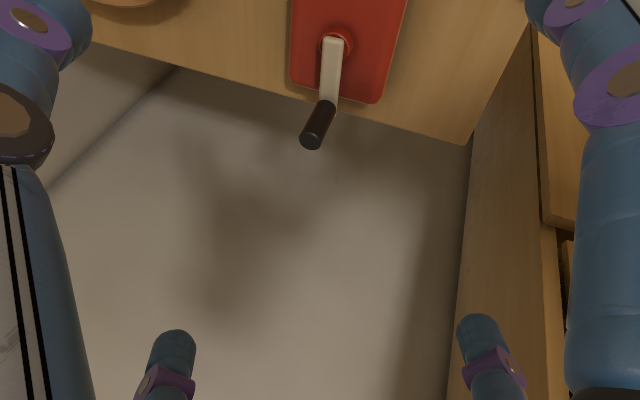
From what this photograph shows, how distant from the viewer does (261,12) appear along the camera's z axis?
352 millimetres

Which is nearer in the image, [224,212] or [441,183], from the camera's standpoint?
[224,212]

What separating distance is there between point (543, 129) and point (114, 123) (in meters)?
0.819

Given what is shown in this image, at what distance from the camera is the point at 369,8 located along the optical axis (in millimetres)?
291

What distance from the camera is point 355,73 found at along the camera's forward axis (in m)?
0.332

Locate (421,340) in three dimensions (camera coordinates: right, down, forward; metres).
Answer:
(0.161, 0.223, 0.650)

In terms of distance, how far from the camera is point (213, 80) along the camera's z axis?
102.6 cm

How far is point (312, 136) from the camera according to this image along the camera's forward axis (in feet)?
1.010

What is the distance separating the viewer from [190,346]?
0.207 meters

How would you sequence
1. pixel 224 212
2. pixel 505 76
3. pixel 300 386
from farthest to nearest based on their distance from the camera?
pixel 505 76
pixel 224 212
pixel 300 386

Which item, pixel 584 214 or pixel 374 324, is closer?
pixel 584 214

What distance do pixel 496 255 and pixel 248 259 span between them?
39.6cm

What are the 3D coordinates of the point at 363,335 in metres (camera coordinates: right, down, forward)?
(0.068, 0.213, 0.645)

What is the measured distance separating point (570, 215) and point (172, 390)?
43.0 centimetres

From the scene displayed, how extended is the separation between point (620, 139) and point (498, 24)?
0.899ft

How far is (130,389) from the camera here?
56.3 centimetres

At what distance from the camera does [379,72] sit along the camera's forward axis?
326 millimetres

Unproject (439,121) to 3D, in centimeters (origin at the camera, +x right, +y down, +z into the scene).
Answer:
(11.0, -7.2, 37.6)

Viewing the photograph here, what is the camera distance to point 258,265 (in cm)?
70.5

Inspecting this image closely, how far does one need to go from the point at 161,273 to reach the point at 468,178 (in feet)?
2.124

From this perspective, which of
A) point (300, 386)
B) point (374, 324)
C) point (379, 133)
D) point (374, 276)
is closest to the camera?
point (300, 386)

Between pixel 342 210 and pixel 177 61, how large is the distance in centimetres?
45.7

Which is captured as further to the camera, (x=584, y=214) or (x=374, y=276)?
(x=374, y=276)
